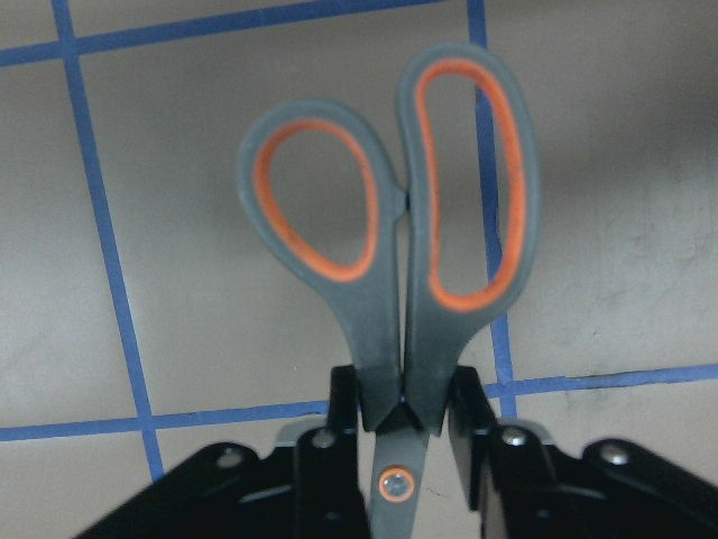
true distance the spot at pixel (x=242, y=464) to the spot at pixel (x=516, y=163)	215 millimeters
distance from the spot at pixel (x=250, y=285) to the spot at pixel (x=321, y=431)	233 millimeters
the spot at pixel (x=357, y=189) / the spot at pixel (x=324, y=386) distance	129 millimeters
